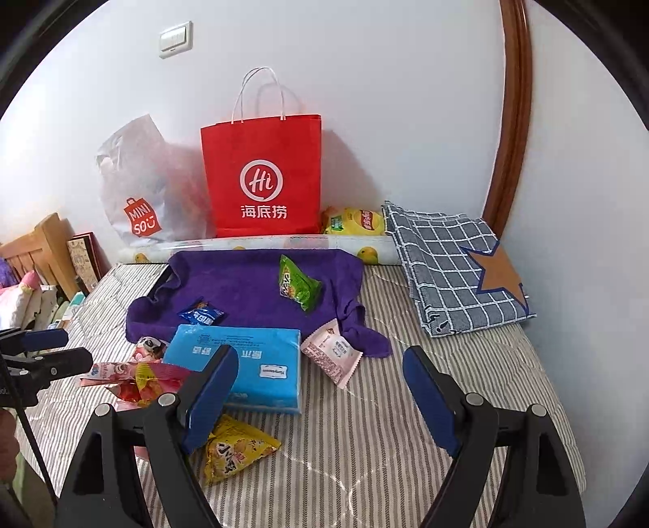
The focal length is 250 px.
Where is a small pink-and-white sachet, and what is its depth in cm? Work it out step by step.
Pixel: (333, 358)
Opposite edges: (320, 368), (346, 341)
Size in pixels = sqrt((346 - 320)^2 + (368 - 341)^2) = 37 px
True size ≈ 4.4 cm
Distance from the camera = focal length * true size / size in pixels = 250 * 4.4 / 37 = 29.7 cm
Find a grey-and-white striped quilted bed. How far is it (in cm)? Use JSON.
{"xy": [385, 446], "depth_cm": 21.9}
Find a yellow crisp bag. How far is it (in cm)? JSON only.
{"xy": [357, 221], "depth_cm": 54.7}
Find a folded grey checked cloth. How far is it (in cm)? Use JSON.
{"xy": [454, 267], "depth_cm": 42.6}
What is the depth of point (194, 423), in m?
0.064
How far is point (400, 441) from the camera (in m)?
0.222
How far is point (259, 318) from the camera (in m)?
0.364
